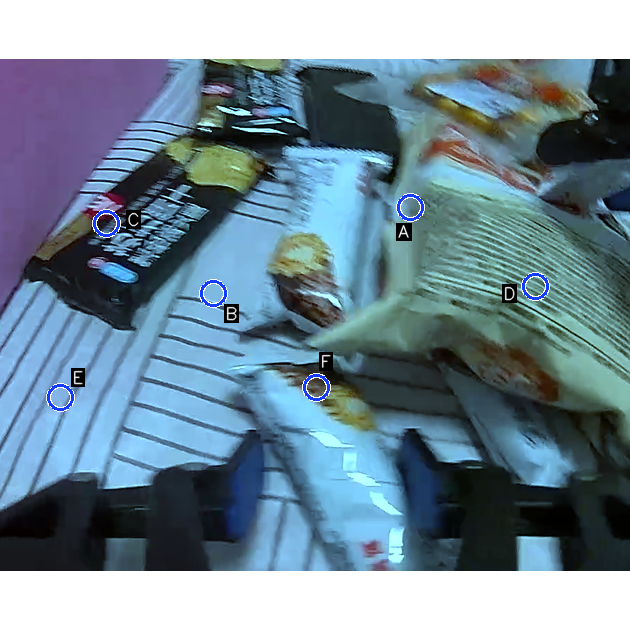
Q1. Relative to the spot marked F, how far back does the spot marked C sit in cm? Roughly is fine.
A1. 5cm

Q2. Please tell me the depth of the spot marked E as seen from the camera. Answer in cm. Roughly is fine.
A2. 17cm

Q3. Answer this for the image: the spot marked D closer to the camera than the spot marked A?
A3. Yep

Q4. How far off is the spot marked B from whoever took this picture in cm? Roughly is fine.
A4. 20cm

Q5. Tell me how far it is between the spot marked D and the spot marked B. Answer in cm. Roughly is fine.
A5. 12cm

